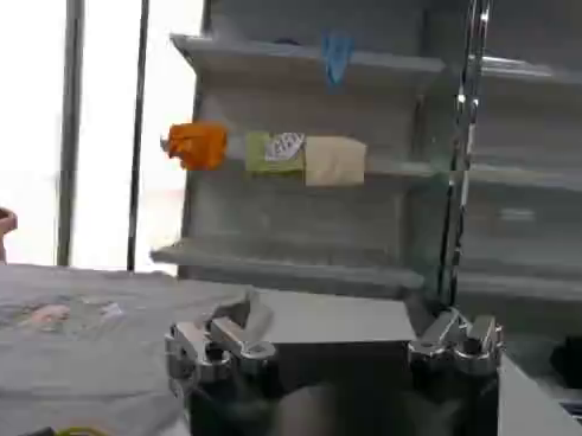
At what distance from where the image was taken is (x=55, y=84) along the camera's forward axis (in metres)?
1.976

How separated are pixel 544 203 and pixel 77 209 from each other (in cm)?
212.7

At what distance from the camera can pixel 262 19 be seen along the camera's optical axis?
1.642 m

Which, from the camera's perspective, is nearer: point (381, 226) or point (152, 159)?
point (381, 226)

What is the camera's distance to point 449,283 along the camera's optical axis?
44.48 inches

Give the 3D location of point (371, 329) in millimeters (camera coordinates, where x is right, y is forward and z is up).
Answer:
(118, 562, -163)

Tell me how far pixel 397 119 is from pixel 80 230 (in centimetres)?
158.7

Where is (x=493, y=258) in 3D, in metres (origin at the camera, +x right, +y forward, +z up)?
(0.844, 1.566, -0.170)

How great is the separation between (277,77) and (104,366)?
1.286 metres

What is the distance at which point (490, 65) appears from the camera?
1137mm

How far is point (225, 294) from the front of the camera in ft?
2.266

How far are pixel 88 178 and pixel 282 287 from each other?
110.5cm

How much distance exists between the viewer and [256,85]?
1633 millimetres

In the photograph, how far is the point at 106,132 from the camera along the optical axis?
1.939 metres

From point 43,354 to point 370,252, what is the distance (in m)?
1.258

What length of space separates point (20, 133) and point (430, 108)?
1.925m

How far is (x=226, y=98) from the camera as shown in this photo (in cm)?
166.4

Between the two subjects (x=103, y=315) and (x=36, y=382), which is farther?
(x=103, y=315)

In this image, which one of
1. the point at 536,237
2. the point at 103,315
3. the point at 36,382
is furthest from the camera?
the point at 536,237

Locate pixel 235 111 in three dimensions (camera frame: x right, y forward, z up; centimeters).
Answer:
(-22.8, 166.5, 44.0)

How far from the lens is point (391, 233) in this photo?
1606mm

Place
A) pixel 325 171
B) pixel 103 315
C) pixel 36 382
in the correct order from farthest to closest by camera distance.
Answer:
pixel 325 171 → pixel 103 315 → pixel 36 382

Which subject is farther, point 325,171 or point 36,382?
point 325,171
